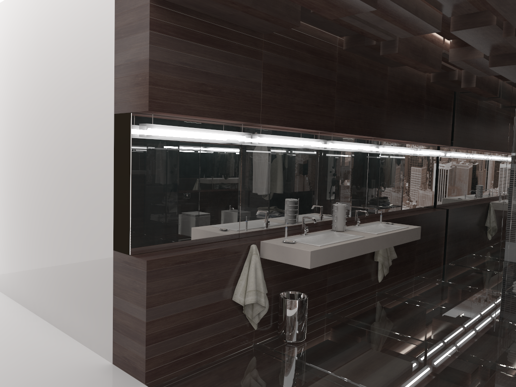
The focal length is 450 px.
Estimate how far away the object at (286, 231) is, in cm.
371.2
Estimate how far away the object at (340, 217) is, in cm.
419.3
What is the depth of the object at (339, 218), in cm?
420.1
